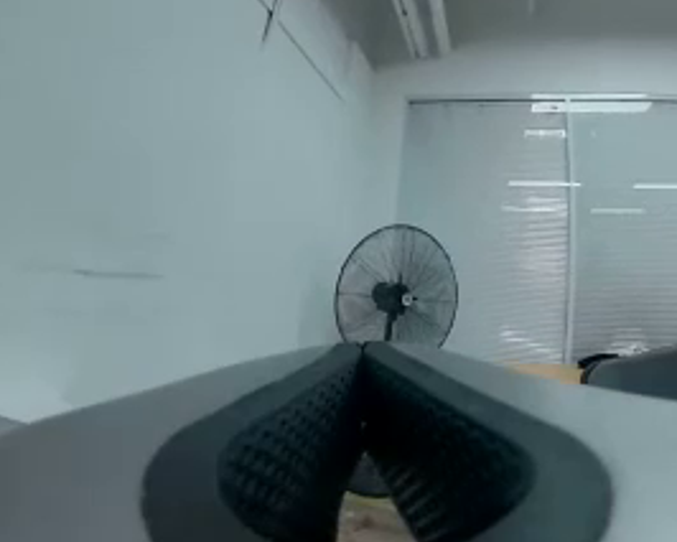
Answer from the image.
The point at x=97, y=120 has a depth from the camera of 794 mm.
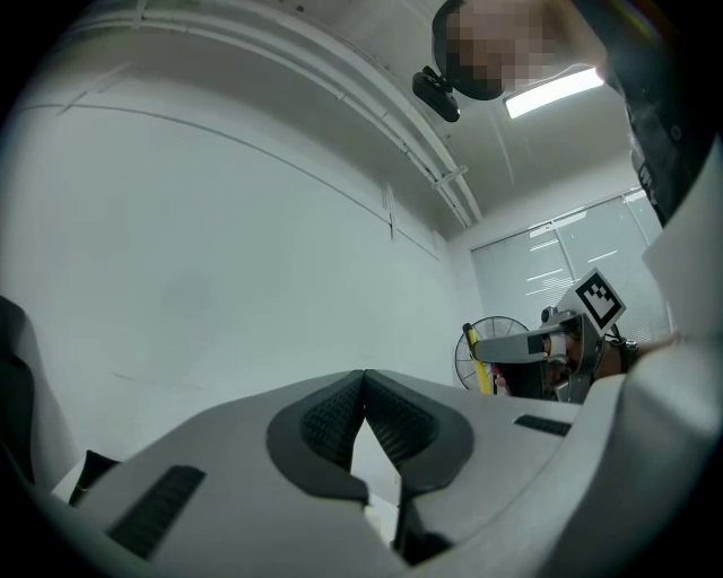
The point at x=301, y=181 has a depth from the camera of 808 mm.
